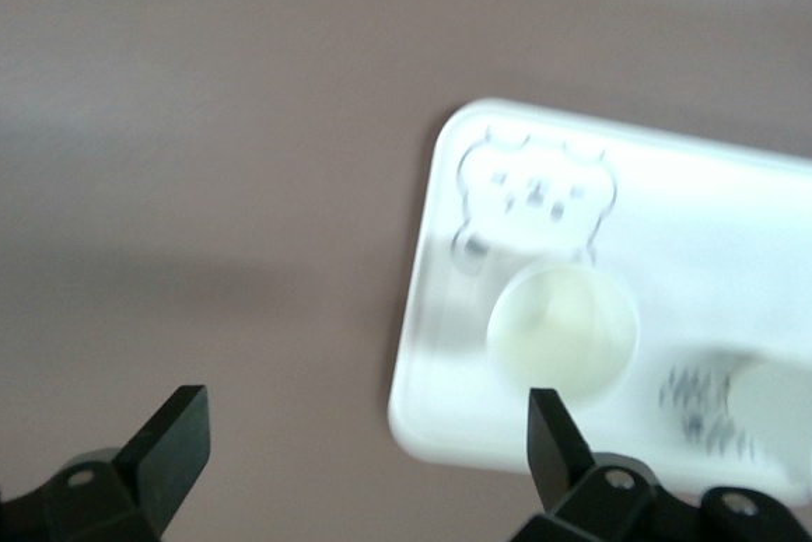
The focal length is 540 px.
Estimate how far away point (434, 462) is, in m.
0.348
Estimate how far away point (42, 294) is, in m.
0.320
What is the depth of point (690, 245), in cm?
34.8
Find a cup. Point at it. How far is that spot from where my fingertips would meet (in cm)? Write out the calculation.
Where the fingertips would meet: at (367, 417), depth ≈ 16.4 cm
Cup: at (563, 318), depth ≈ 34.2 cm
Ahead = object depth − fingertip depth = 34.2 − 16.4 = 17.8 cm
Right of the fingertips ≈ 11.2 cm
Down from the fingertips ≈ 0.5 cm
Distance = √(ahead² + right² + down²) = √(17.8² + 11.2² + 0.5²) = 21.0 cm
